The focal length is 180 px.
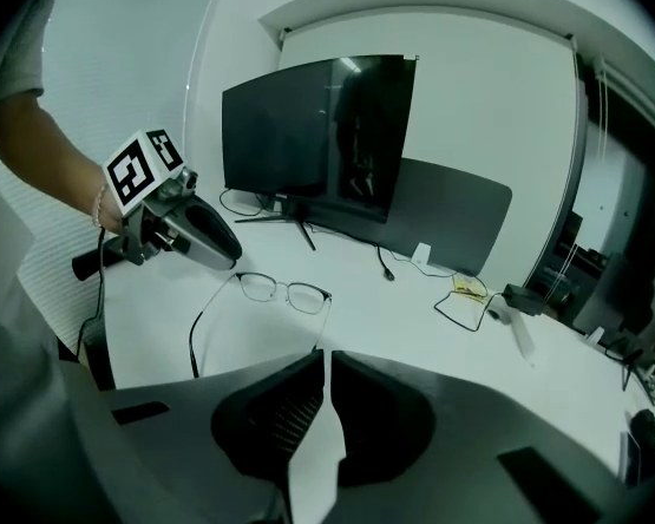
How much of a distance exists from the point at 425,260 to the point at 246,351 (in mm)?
460

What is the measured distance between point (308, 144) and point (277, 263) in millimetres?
309

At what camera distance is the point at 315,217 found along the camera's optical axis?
61.4 centimetres

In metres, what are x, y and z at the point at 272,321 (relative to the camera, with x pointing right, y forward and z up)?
(-0.079, 0.243, -0.085)

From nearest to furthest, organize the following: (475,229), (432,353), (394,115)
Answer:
(432,353) → (394,115) → (475,229)

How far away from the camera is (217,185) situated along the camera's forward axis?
78.1cm

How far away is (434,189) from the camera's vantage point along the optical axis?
37.9cm

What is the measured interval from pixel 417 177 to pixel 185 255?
48.7cm

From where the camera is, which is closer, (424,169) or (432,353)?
(432,353)

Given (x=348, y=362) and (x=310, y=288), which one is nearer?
(x=348, y=362)

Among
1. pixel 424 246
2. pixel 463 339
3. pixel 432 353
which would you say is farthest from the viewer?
pixel 424 246

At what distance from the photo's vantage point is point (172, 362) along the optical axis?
0.155 metres

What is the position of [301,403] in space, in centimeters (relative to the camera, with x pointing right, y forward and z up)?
(-1.3, 7.9, -7.4)

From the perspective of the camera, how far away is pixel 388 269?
39.3cm

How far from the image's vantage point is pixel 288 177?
0.477 m

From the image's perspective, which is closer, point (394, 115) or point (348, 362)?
point (348, 362)

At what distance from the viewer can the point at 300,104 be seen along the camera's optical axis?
14.24 inches

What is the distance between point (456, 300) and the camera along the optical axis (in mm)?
336

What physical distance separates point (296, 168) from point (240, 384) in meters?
0.500

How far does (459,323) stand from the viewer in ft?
0.884

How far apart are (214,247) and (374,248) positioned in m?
0.427

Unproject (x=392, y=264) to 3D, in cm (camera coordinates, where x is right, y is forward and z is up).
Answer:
(16.6, 44.2, -0.8)

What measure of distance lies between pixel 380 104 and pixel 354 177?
16.9cm
